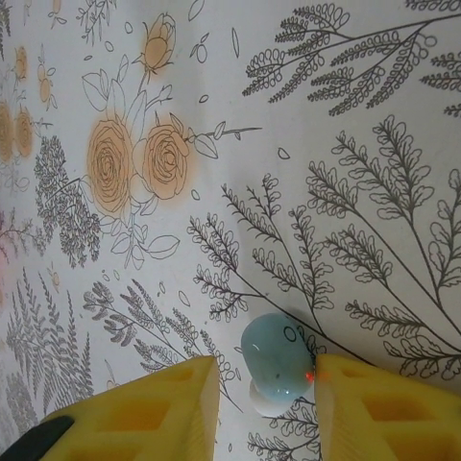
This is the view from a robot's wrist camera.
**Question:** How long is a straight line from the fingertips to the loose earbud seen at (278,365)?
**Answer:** 4 mm.

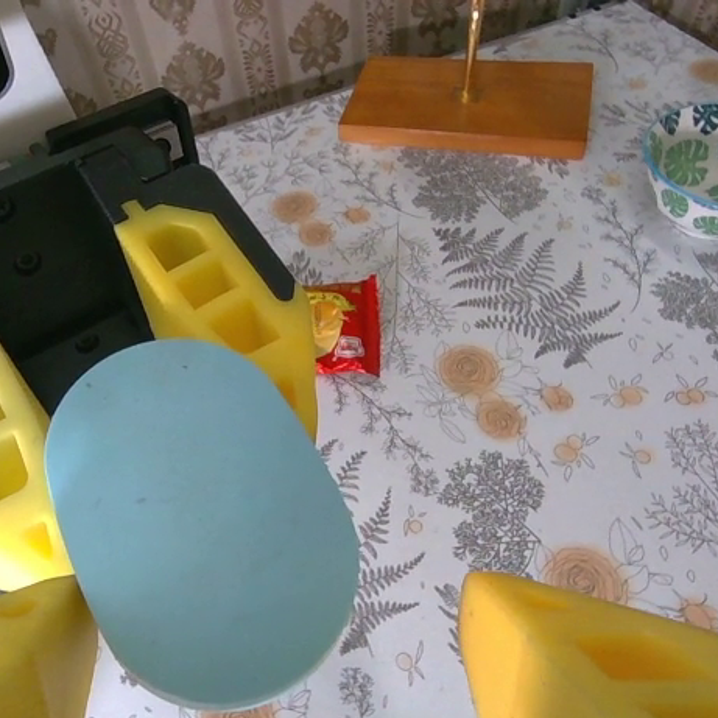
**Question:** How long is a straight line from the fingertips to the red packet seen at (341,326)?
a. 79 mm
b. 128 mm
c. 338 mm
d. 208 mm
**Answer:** c. 338 mm

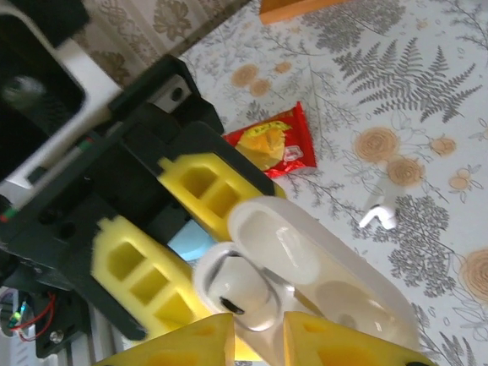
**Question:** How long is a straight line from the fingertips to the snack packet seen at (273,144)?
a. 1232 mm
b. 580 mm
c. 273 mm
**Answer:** c. 273 mm

